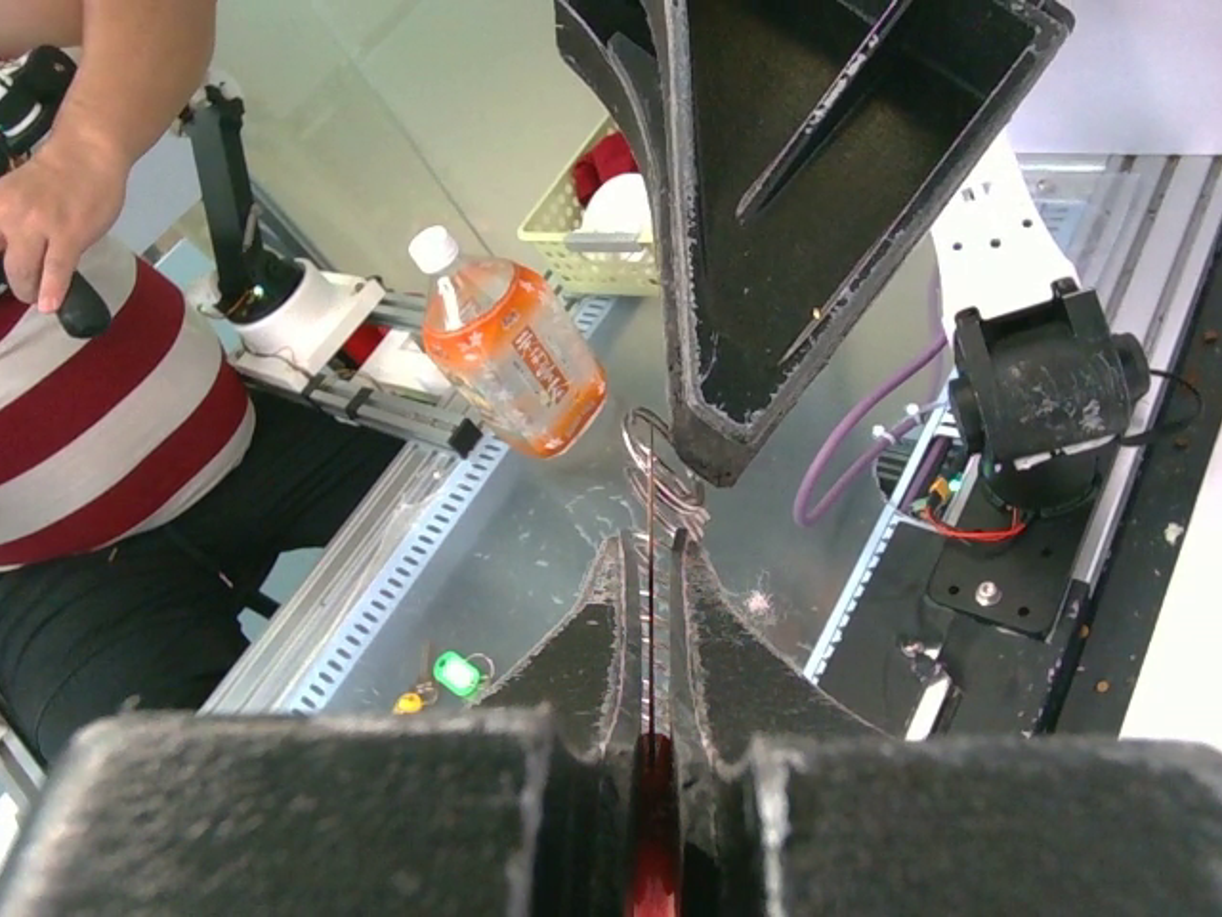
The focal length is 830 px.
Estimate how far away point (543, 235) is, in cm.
74.5
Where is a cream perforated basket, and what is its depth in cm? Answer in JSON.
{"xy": [602, 262], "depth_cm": 74.5}
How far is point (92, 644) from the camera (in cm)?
73.5
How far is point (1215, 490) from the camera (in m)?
0.465
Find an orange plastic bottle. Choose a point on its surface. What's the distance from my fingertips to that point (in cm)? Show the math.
Where the fingertips would meet: at (658, 552), depth ≈ 14.9 cm
Orange plastic bottle: at (506, 344), depth ≈ 59.5 cm
Forward = object depth - fingertip depth = 59.5 - 14.9 = 44.6 cm
Right of the fingertips ≈ -11.4 cm
Down from the fingertips ≈ -9.9 cm
Distance = √(forward² + right² + down²) = √(44.6² + (-11.4)² + (-9.9)²) = 47.1 cm
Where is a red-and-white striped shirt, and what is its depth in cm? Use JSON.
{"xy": [90, 430], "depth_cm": 78.0}
